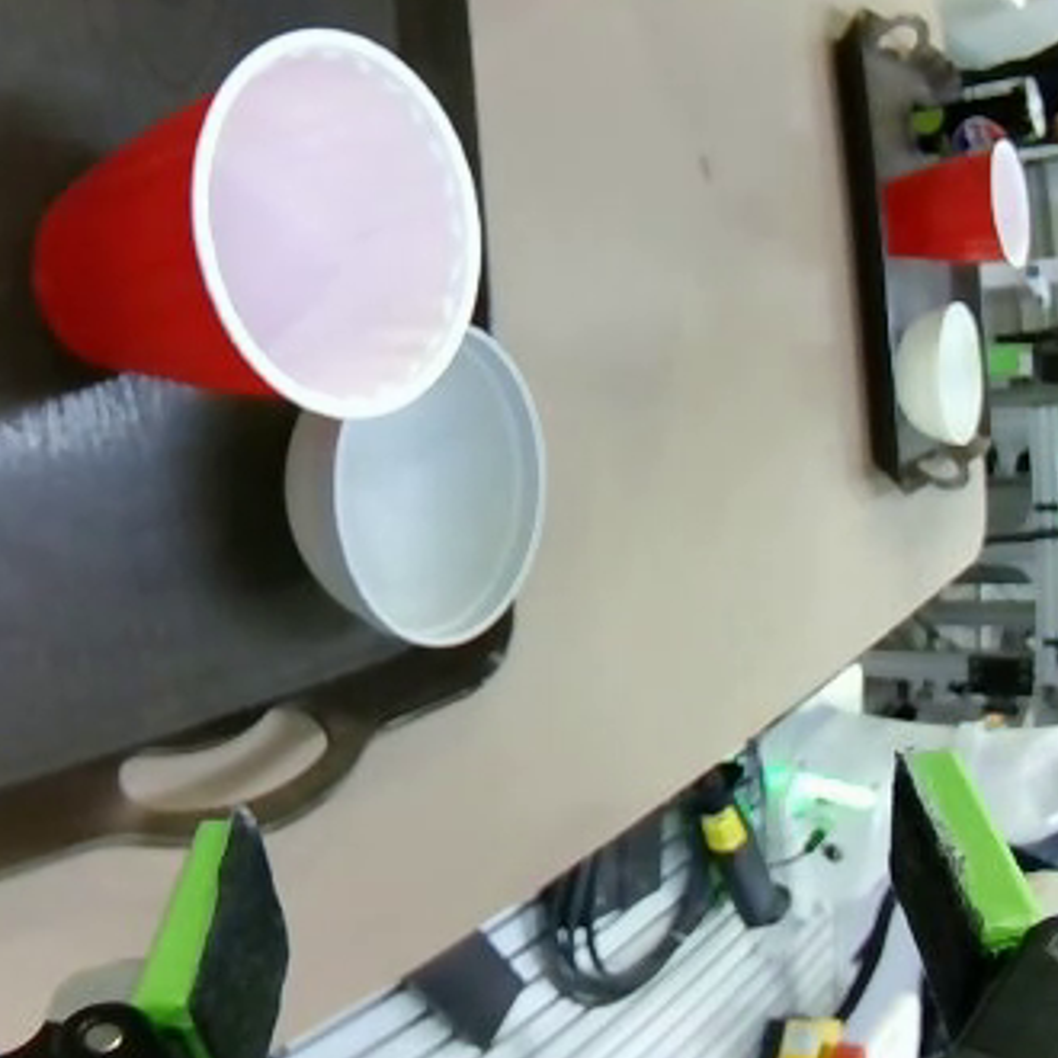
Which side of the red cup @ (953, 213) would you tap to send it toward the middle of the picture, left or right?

right

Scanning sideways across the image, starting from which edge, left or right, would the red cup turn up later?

left

